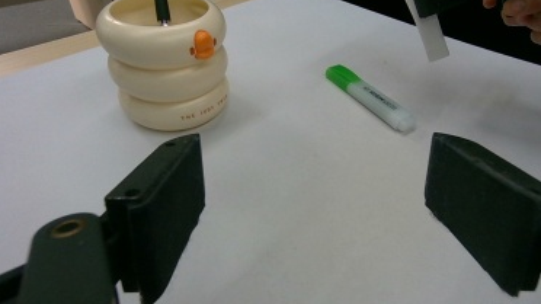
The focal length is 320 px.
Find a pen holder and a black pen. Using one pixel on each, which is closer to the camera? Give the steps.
Pen holder: pixel (167, 60), depth ~ 23.9 cm
Black pen: pixel (163, 16), depth ~ 27.6 cm
Comparison: 23.9 < 27.6
Closer: pen holder
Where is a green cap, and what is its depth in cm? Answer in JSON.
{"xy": [339, 74], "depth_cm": 36.8}
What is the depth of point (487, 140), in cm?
32.2
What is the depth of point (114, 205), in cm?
6.5
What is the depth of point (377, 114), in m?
0.33
